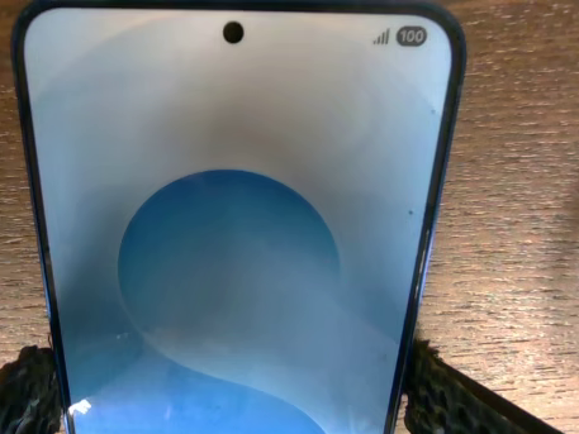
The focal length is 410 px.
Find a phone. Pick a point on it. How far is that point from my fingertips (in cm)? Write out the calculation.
Where the fingertips would meet: at (240, 374), depth ≈ 9.5 cm
Phone: at (238, 122), depth ≈ 7.2 cm
Ahead = object depth - fingertip depth = 7.2 - 9.5 = -2.3 cm
Right of the fingertips ≈ 0.0 cm
Down from the fingertips ≈ -5.2 cm
Total distance = sqrt(ahead^2 + right^2 + down^2) = sqrt((-2.3)^2 + 0.0^2 + (-5.2)^2) = 5.7 cm
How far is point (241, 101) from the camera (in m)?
0.071
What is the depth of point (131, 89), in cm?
7.1
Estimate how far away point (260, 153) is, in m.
0.073
